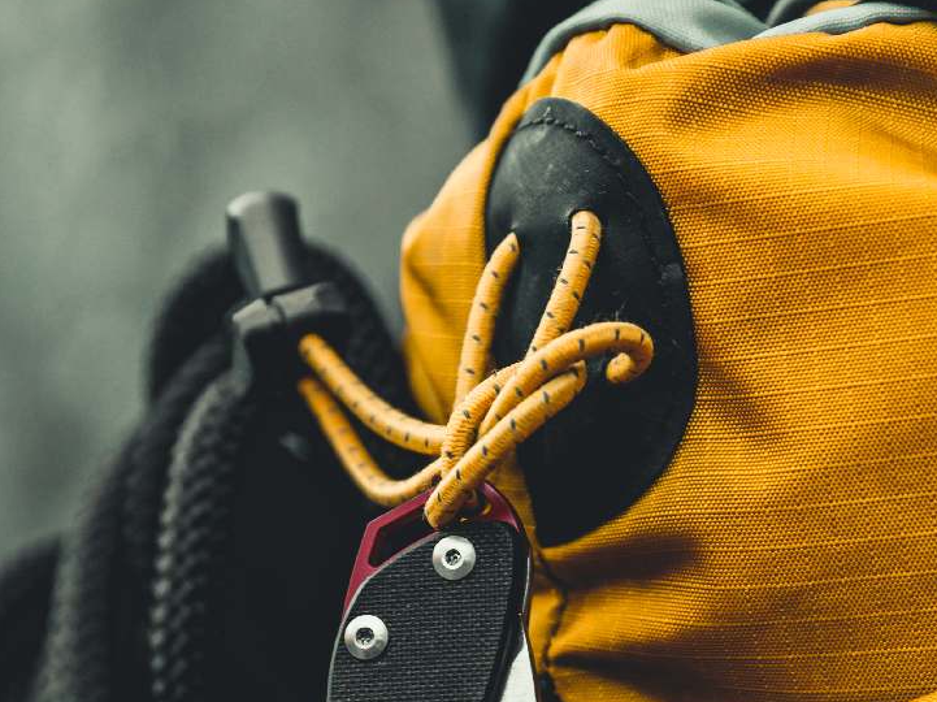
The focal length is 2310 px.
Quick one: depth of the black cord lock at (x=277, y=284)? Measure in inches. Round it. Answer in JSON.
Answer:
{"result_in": 11}
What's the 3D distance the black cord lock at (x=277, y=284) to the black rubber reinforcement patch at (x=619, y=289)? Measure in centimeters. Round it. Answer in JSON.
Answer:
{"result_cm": 6}
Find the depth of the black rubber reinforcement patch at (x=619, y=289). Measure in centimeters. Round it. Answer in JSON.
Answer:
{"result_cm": 24}
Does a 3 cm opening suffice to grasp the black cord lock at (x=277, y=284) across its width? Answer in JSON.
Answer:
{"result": true}
